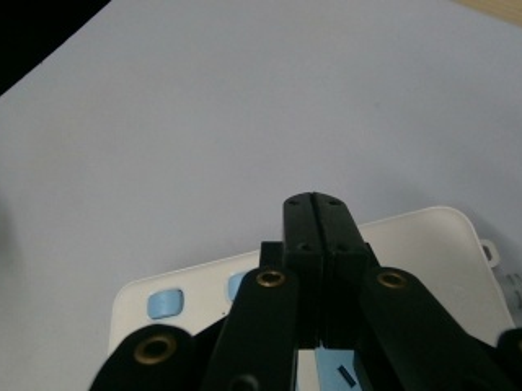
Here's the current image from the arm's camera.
For this image, determine the depth of the blue switch at (163, 302).
Answer:
Approximately 16.3cm.
I'm curious how wide the blue switch at (163, 302) is.
Answer:
My estimate is 1.2cm.
